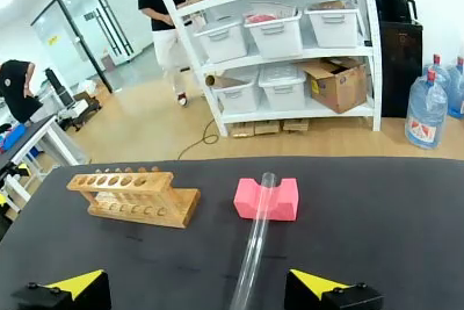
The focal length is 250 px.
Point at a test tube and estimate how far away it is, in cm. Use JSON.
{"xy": [252, 254], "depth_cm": 28.1}
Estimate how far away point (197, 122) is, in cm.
216.1
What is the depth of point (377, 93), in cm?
114.1
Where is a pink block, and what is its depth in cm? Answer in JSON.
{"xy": [247, 200], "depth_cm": 31.9}
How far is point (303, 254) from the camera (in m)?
0.273
